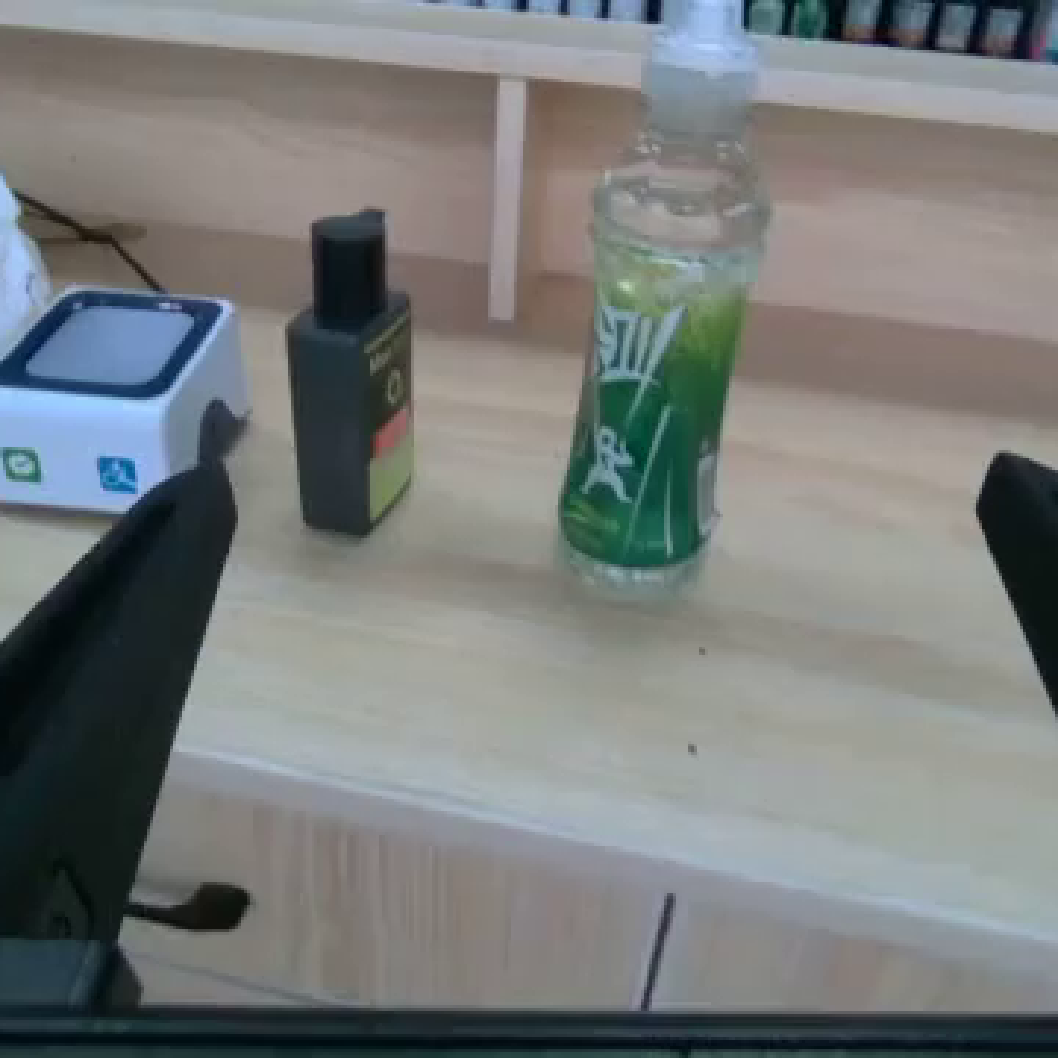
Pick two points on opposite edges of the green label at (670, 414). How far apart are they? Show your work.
Real size: about 5.8 cm
Edges: (578, 401), (721, 422)
Apparent size = sqrt((721 - 578)^2 + (422 - 401)^2) = 145 px
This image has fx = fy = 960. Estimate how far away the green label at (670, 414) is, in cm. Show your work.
Depth = focal length * real size / apparent size = 960 * 5.8 / 145 = 38.4 cm
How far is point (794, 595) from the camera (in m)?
0.444
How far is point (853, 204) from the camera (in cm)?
65.7
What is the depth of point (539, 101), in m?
0.625
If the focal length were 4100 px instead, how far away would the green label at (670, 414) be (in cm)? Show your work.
Depth = focal length * real size / apparent size = 4100 * 5.8 / 145 = 164.0 cm
